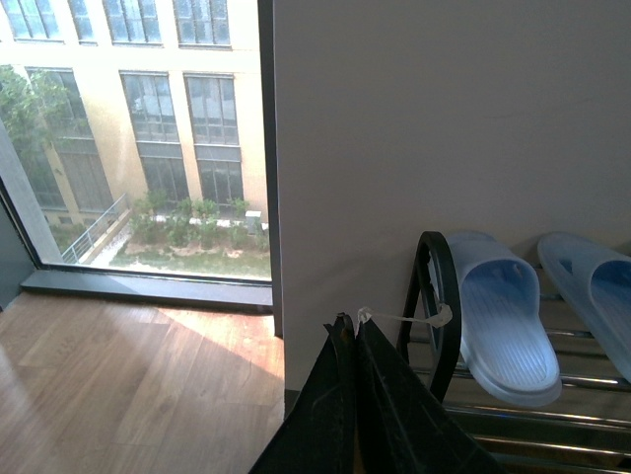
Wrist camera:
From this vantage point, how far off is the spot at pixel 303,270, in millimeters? 577 mm.
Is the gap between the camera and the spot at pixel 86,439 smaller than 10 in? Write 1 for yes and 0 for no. 0
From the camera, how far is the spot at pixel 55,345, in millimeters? 1060 mm.
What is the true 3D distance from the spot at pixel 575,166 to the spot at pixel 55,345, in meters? 1.235 m.
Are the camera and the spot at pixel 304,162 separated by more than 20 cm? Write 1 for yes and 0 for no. 1
